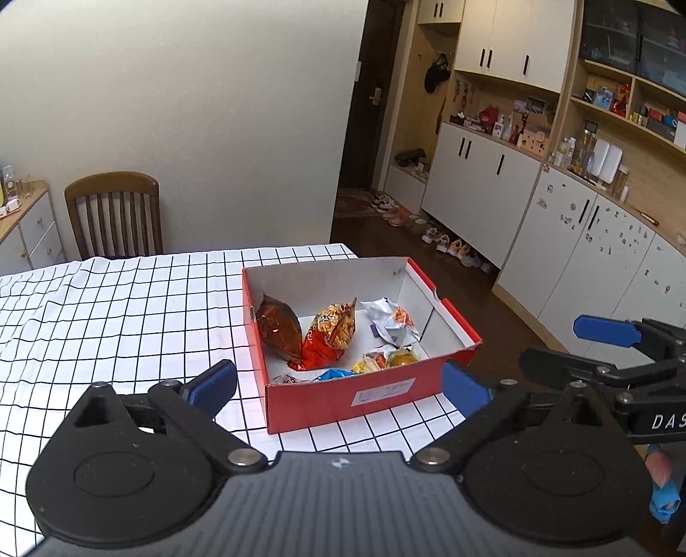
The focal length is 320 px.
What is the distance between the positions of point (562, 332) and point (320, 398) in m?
1.83

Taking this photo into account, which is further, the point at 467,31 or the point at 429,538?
the point at 467,31

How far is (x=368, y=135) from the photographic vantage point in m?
2.90

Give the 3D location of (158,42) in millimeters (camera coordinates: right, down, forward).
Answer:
(-634, -854, 742)

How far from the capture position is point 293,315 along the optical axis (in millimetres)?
444

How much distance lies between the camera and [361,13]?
0.94 m

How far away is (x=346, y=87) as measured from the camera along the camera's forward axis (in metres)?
1.13

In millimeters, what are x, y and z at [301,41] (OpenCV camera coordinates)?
(-145, -923, 946)

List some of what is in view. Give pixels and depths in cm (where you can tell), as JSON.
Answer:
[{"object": "crumpled white-and-orange packet", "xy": [392, 321], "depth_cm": 44.1}, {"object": "orange snack bag", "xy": [332, 334], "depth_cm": 39.8}, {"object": "checked tablecloth", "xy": [107, 309], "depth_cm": 45.5}, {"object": "dark brown foil bag", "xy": [279, 330], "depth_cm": 41.9}, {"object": "blue wrapper", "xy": [330, 374]}]

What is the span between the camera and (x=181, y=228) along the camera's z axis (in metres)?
1.21

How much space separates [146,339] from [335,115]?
1.13 m

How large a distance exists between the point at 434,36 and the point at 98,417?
3.35 metres

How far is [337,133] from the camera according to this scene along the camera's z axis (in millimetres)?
1246

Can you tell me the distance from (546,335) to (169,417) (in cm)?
208.0

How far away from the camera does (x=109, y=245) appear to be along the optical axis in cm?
106.8

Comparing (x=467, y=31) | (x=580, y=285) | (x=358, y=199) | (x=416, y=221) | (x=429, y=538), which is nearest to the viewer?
(x=429, y=538)

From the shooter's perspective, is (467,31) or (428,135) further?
(428,135)

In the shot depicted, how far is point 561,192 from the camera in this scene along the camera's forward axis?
1.45 m
